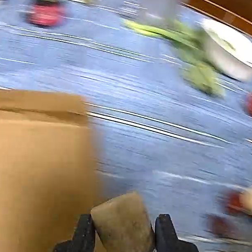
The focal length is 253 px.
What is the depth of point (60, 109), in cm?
24.7
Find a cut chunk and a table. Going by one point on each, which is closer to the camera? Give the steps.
Cut chunk: at (122, 234), depth ~ 11.0 cm
Table: at (126, 134), depth ~ 28.0 cm
Compare the depths: 11.0 < 28.0
Closer to the camera: cut chunk
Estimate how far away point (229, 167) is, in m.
0.29
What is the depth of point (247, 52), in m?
0.43
